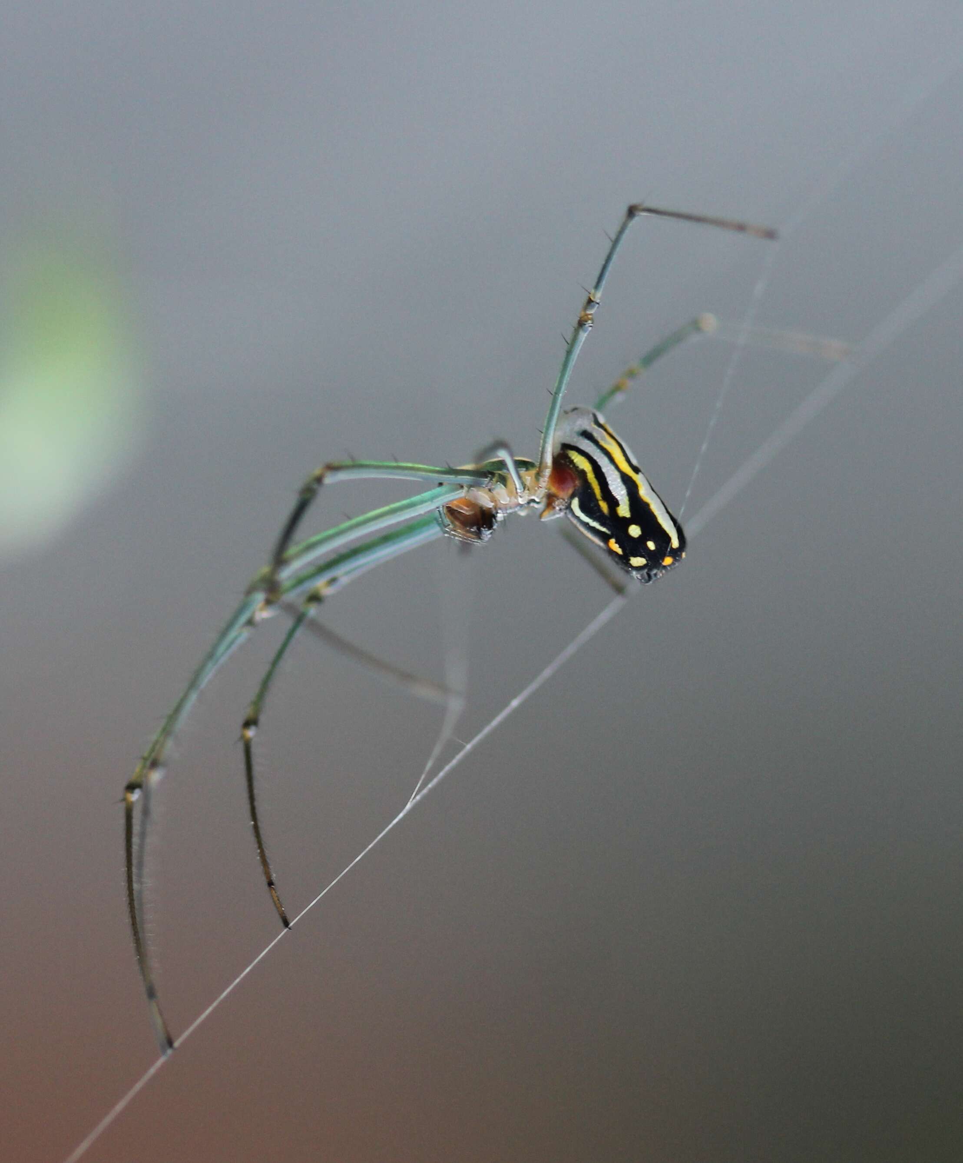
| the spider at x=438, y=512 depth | 49mm |
